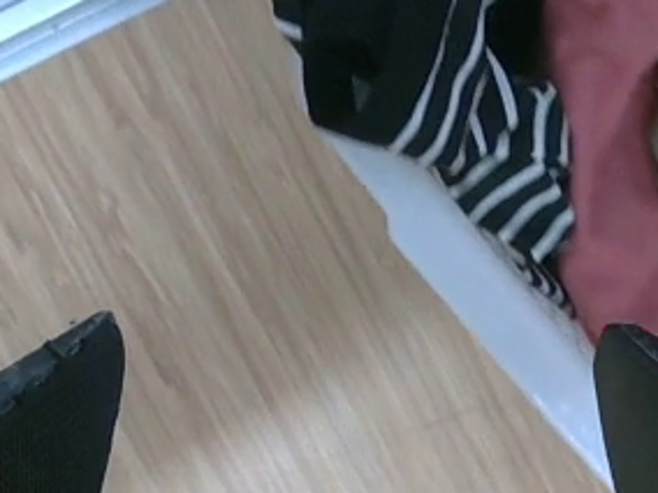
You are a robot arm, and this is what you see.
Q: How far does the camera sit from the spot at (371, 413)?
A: around 33.9 cm
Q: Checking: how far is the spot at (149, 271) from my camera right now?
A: around 33.5 cm
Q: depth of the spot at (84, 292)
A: around 33.4 cm
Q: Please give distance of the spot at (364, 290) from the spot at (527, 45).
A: around 12.6 cm
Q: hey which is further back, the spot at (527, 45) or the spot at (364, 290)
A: the spot at (364, 290)
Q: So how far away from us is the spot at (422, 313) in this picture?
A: around 33.7 cm
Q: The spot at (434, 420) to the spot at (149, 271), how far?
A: around 11.8 cm
